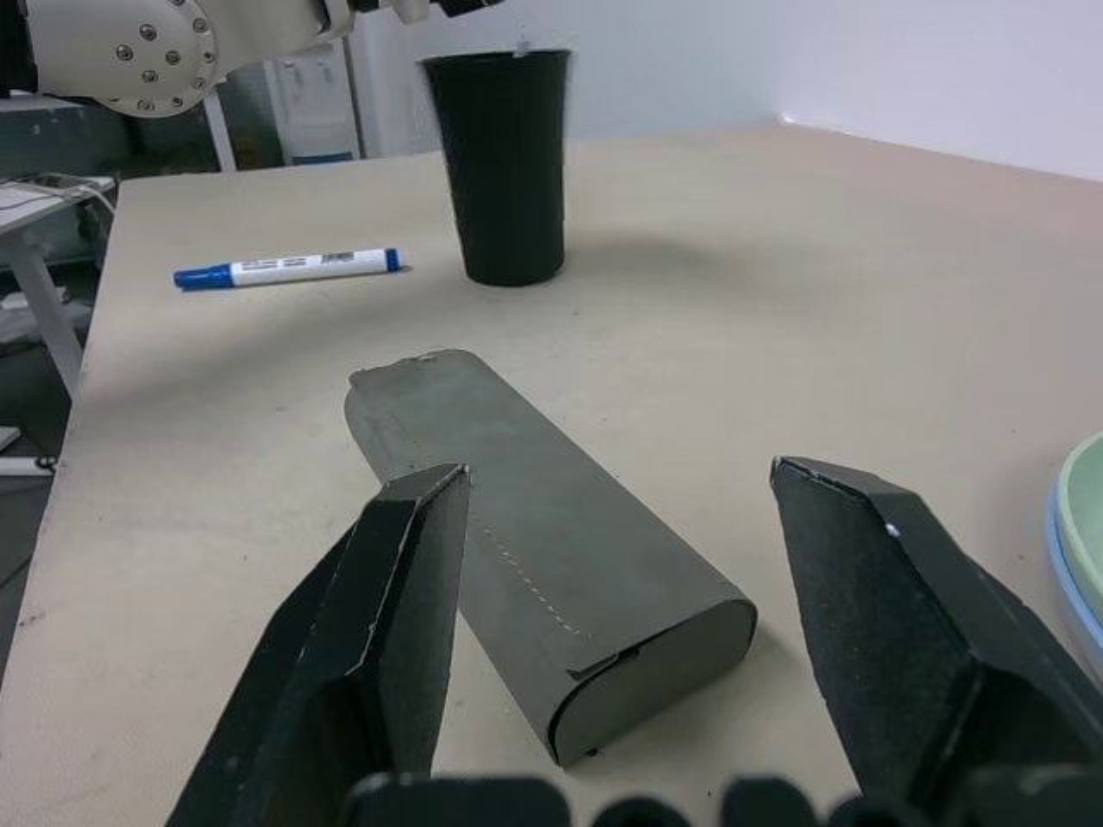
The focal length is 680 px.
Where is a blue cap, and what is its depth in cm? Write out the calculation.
Position in the image: (204, 278)
Edges: (174, 280), (231, 275)
Span in pixels = √((231 - 174)² + (280 - 275)²) = 57 px
Actual span ≈ 3.5 cm
Distance from the camera = focal length × actual span / span in pixels = 680 × 3.5 / 57 = 41.8 cm
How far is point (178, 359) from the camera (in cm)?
32.3
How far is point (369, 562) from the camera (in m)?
0.070
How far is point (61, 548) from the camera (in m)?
0.211
